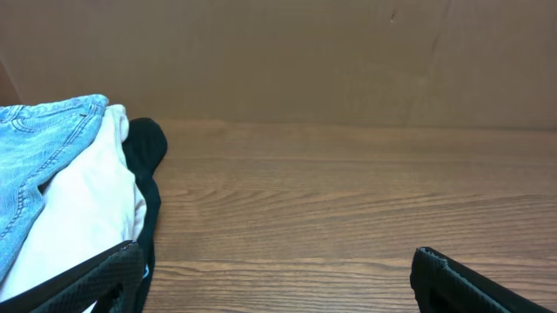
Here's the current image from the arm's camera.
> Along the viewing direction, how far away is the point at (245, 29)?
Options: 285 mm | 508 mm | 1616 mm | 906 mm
508 mm
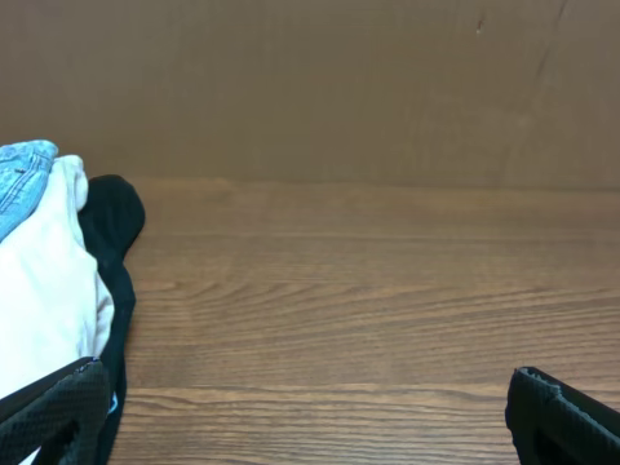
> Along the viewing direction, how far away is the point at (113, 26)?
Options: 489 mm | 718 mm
489 mm
